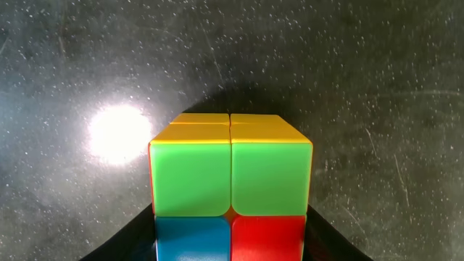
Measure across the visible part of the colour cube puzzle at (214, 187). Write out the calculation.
Actual size ≈ 5.0 cm
Edge pixels: (151, 187), (309, 187)
Size in the image = 309 - 151 = 158 px
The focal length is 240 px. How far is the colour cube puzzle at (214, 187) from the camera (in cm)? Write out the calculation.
Depth = focal length · actual size / size in the image = 240 · 5.0 / 158 = 7.6 cm
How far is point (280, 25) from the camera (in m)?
0.110
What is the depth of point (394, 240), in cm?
14.1
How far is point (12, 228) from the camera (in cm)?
13.0
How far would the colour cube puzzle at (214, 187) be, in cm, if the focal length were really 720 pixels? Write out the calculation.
Depth = focal length · actual size / size in the image = 720 · 5.0 / 158 = 22.8 cm
